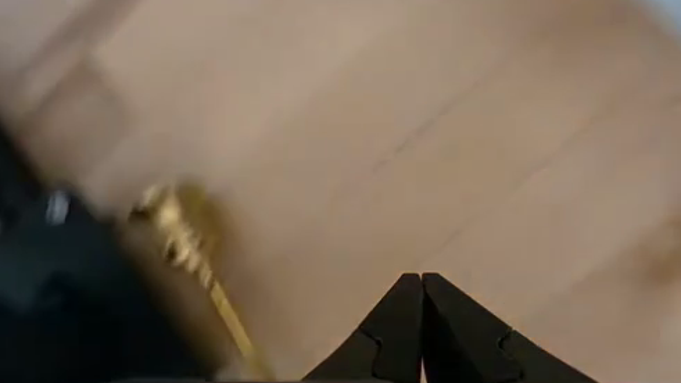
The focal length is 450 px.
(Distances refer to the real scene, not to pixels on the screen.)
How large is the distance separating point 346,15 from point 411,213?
0.095m

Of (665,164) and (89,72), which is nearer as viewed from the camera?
(665,164)

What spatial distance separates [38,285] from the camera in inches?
7.78

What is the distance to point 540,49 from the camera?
0.191m

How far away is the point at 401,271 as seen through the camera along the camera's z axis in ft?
0.645

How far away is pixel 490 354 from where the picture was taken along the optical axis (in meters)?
0.063

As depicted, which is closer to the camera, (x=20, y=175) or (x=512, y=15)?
(x=512, y=15)

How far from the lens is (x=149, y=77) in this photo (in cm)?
22.9

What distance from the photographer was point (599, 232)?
0.181m

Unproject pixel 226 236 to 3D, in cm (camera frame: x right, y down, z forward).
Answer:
(-5.3, 2.1, 21.4)

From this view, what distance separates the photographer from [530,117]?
0.190 m

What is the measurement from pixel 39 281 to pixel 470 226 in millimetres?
186

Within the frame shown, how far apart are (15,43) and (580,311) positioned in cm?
30.2

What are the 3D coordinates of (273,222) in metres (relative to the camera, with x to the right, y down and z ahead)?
(-0.030, 0.015, 0.210)

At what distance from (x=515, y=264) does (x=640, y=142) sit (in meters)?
0.073

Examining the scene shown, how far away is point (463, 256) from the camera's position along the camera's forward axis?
0.628 feet

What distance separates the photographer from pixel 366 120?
0.205 metres

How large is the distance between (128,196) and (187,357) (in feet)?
0.276

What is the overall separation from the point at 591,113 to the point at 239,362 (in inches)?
7.57

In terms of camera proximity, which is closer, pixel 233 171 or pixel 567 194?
pixel 567 194

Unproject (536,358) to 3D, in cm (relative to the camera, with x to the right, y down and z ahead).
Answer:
(2.8, 2.4, 6.2)
